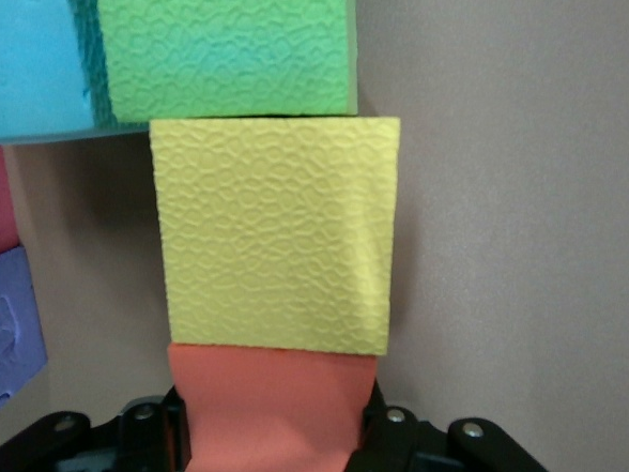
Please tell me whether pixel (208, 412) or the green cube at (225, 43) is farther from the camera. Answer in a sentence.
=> Comparing how far pixel (208, 412) and the green cube at (225, 43) are from the camera, the farther is pixel (208, 412).
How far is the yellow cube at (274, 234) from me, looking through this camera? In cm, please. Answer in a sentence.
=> The photo places the yellow cube at (274, 234) at a depth of 10.1 centimeters.
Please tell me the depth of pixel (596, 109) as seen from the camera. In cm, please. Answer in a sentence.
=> In this image, the depth of pixel (596, 109) is roughly 14.4 centimeters.
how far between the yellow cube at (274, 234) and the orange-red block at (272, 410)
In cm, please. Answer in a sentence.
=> The Euclidean distance from the yellow cube at (274, 234) to the orange-red block at (272, 410) measures 5.3 centimeters.
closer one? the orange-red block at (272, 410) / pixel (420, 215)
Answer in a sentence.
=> When the orange-red block at (272, 410) and pixel (420, 215) are compared by distance to the camera, the closer is the orange-red block at (272, 410).
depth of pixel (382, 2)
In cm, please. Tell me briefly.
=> Pixel (382, 2) has a depth from the camera of 14.2 centimeters.
